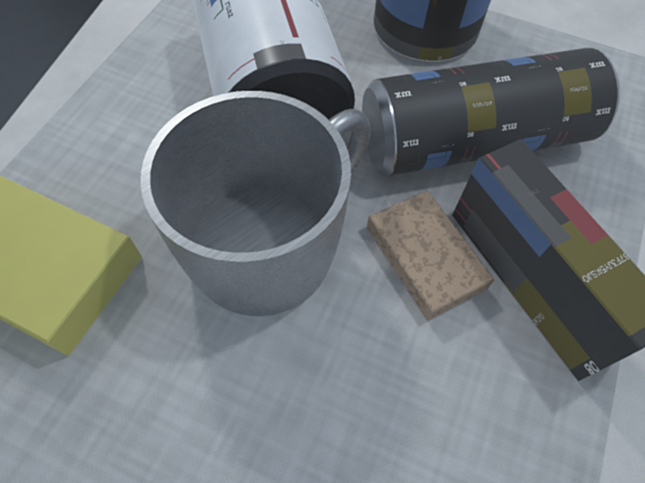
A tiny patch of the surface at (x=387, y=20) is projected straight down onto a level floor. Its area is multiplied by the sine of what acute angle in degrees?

0

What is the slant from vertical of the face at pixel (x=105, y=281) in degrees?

0

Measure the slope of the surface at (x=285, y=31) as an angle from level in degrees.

7

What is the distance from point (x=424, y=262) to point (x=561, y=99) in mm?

114

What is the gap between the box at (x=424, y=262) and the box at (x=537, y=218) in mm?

9

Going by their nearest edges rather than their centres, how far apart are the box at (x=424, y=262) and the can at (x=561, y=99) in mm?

12

